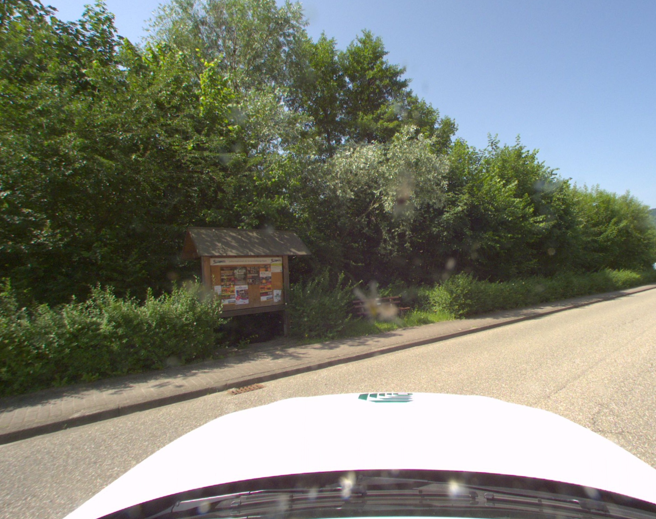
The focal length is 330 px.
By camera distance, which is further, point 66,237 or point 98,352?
point 66,237

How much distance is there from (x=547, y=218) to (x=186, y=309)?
59.6 ft

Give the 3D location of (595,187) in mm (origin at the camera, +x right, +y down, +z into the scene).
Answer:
(26107, -6937, 29047)

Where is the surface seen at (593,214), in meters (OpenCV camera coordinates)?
(25.11, -4.27, 28.18)

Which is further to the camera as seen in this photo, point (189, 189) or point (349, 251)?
point (349, 251)

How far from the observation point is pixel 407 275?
1431 centimetres

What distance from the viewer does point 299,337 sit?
8.51 metres

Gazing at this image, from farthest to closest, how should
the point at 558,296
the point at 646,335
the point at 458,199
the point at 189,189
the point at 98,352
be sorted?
1. the point at 558,296
2. the point at 458,199
3. the point at 189,189
4. the point at 646,335
5. the point at 98,352

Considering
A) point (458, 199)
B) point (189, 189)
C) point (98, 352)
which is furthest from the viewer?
point (458, 199)

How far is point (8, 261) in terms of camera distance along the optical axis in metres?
7.25

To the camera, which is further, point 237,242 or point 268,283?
point 268,283

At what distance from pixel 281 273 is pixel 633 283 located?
30656 mm

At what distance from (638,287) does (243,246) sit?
35.2m

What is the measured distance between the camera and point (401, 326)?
939 centimetres

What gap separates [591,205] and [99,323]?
106ft

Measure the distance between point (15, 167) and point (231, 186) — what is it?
12.4ft

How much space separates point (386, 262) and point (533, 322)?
5.97 metres

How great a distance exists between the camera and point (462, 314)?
10871mm

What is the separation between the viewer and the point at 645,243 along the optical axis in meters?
32.0

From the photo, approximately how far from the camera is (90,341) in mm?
5646

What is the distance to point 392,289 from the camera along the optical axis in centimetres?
1218

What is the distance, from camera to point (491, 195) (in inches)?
517

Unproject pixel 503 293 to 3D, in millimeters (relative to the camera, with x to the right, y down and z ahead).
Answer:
(7045, 1323, 12387)
